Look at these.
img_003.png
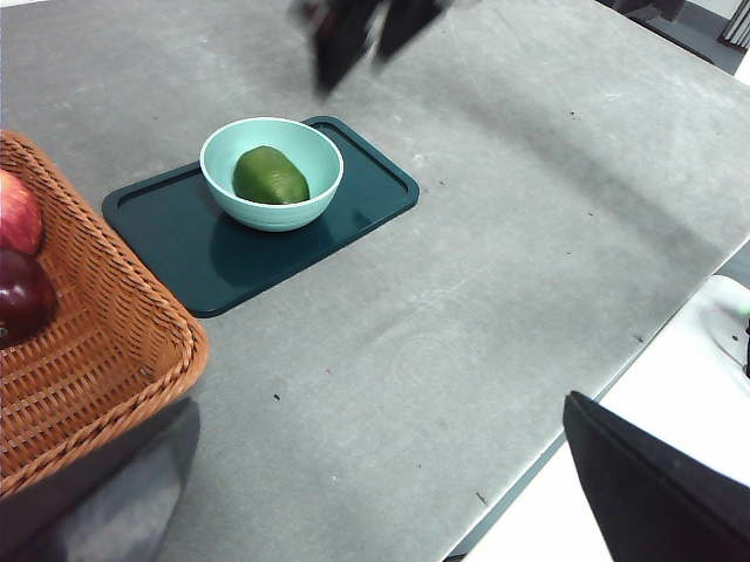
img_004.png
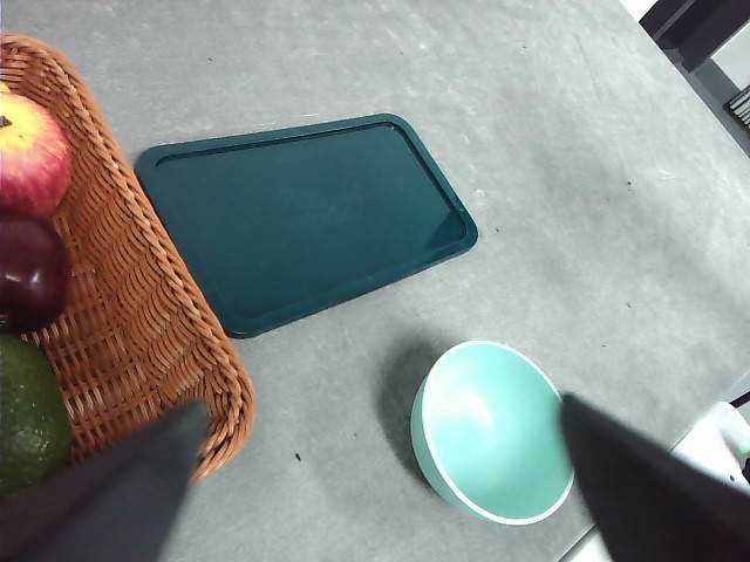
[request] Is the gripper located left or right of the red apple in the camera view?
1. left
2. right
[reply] 2
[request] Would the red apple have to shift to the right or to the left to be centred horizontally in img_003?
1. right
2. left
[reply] 1
